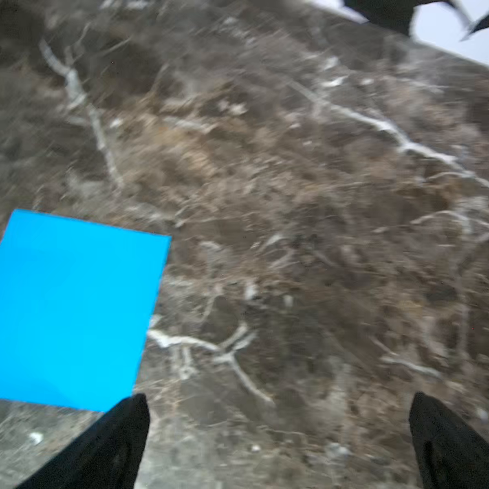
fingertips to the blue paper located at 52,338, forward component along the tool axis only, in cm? Roughly 8.1 cm.
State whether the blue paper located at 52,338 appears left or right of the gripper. That's left.
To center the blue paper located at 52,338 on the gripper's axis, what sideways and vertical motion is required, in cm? You'd move 15.7 cm to the left and 4.8 cm down.
